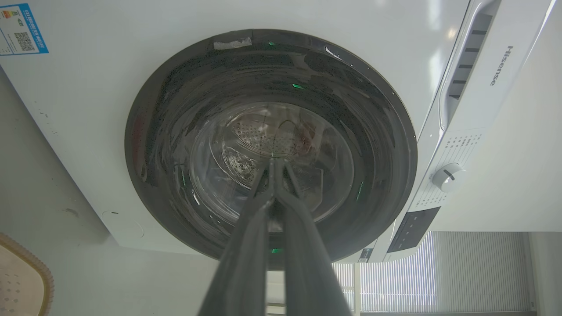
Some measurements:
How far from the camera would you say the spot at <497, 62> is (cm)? 29.0
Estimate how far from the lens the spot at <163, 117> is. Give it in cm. 33.5
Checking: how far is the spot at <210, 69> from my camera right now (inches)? 11.4
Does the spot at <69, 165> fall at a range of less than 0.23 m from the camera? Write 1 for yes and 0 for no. 0
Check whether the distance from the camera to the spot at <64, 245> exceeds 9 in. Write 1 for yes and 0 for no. 1
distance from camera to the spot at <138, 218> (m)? 0.537
